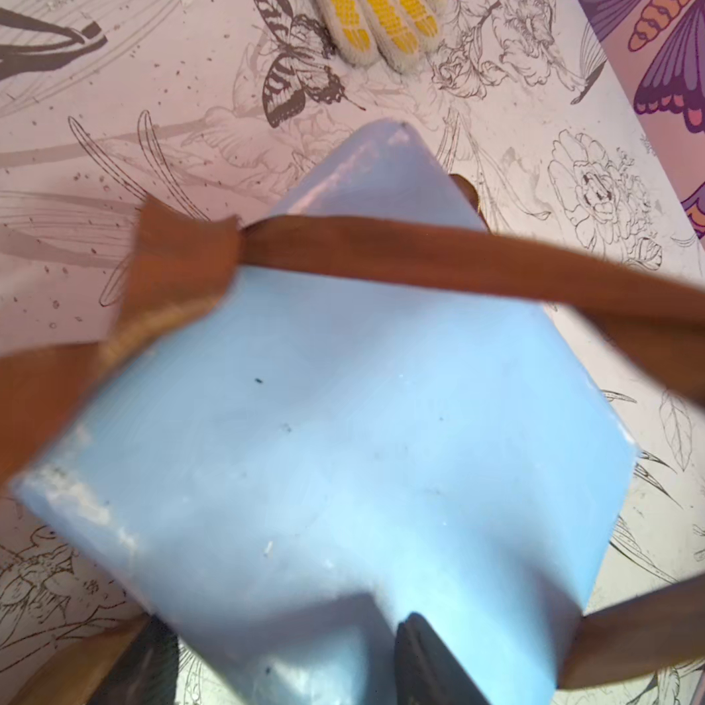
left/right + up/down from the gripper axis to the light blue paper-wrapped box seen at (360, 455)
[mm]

The gripper should go 15 mm right and 31 mm up.

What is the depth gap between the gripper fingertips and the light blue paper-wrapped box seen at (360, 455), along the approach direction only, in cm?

Estimated 1.9 cm.

